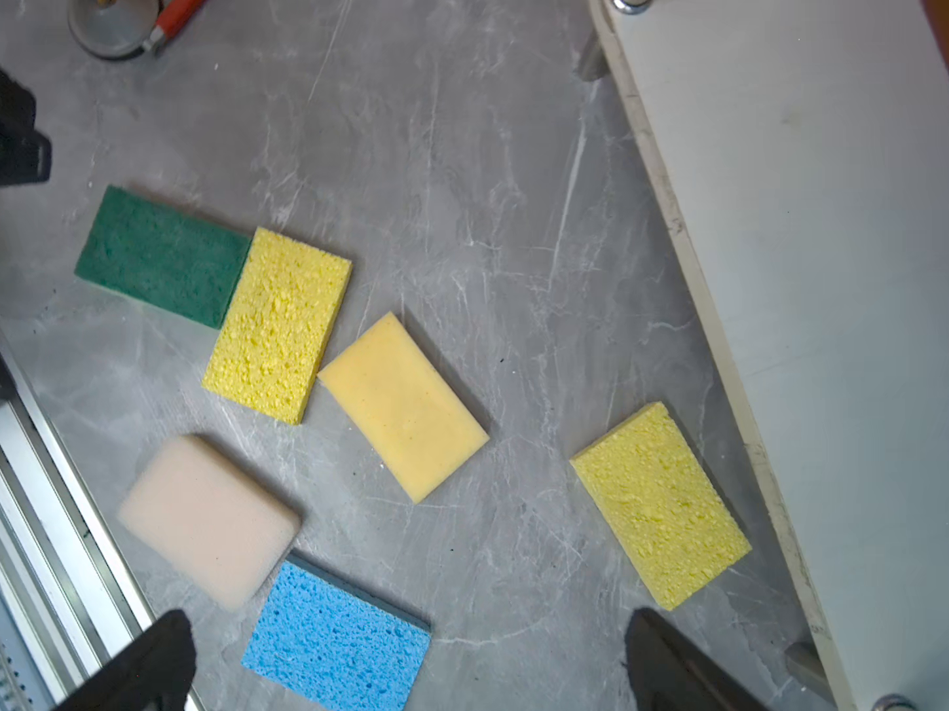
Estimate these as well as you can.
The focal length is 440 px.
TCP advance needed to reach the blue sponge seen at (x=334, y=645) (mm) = 145
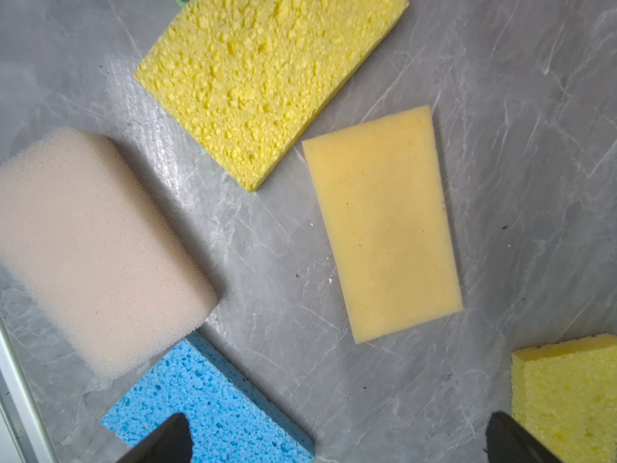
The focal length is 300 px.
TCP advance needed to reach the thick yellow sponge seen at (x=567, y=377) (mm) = 97
